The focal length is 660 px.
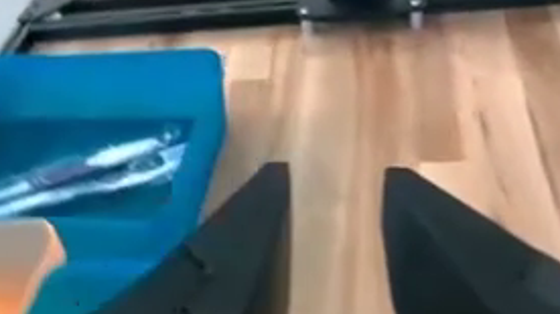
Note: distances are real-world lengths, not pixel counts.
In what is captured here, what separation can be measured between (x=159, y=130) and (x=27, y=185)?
115mm

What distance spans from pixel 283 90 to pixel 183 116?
0.302 feet

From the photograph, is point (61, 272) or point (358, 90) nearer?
point (61, 272)

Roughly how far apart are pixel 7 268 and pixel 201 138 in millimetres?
160

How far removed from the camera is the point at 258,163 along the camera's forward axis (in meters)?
0.530

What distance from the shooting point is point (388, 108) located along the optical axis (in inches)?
21.66

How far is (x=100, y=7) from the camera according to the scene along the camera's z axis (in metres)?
0.732

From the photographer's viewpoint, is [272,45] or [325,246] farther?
[272,45]

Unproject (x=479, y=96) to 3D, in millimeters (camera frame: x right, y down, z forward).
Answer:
(165, -51, 542)

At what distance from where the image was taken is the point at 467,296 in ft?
0.231

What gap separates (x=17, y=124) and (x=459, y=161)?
0.396 meters

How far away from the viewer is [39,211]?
51.6 centimetres

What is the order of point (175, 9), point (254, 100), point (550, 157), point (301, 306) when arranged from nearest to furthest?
point (301, 306) < point (550, 157) < point (254, 100) < point (175, 9)

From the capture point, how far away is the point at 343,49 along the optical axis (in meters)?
0.620

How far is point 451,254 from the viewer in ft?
0.248

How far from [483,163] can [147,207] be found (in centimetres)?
25.4

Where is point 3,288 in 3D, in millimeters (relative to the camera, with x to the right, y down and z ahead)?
(-193, 91, 467)

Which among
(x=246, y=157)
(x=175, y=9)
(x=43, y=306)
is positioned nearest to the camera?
(x=43, y=306)

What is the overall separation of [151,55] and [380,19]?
22.9cm

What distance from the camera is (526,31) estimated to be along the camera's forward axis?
23.43 inches

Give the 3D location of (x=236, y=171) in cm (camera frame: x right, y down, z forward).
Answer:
(-3.5, 1.0, 52.6)

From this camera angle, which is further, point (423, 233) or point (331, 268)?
point (331, 268)

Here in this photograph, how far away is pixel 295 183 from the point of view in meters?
0.506
